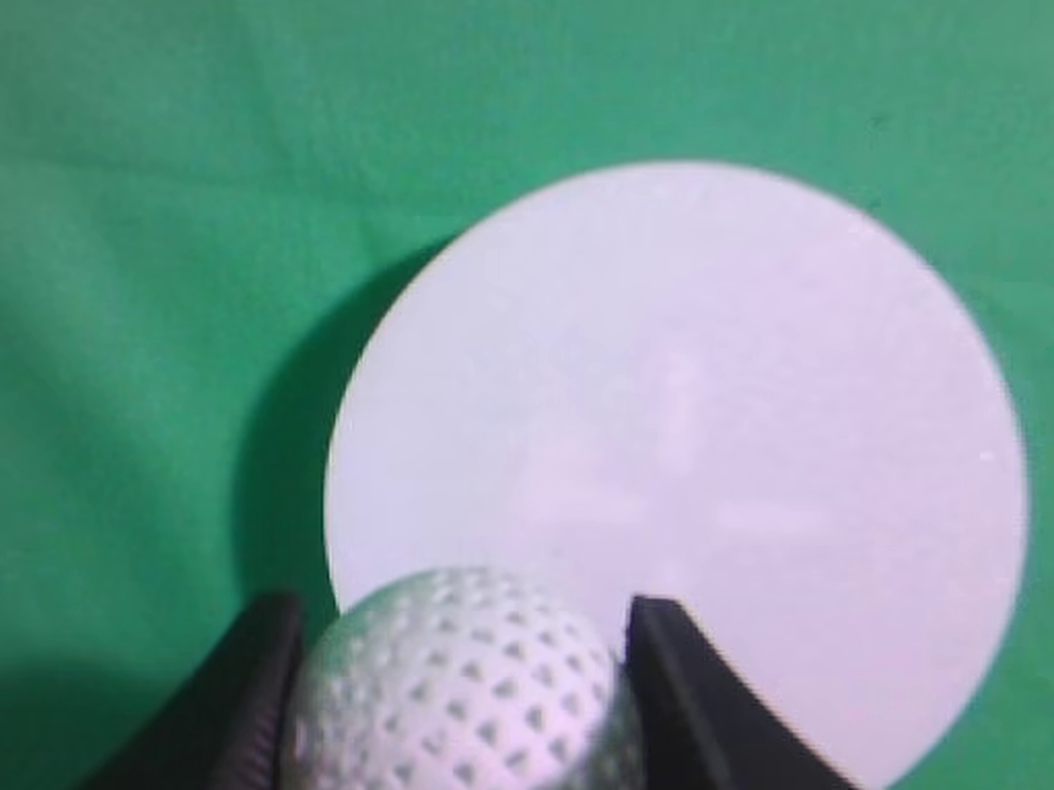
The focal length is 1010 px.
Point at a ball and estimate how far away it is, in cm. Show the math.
Position in the image: (466, 774)
Edge pixels: (289, 753), (639, 753)
Size in pixels = 639 - 289 = 350 px
Actual size ≈ 3.4 cm
Distance = focal length · actual size / size in pixels = 1010 · 3.4 / 350 = 9.8 cm
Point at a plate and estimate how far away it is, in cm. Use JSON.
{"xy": [700, 424], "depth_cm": 17.6}
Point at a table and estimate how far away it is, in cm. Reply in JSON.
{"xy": [21, 321], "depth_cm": 20.3}
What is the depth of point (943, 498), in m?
0.172
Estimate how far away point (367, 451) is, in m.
0.178
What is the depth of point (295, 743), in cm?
9.7
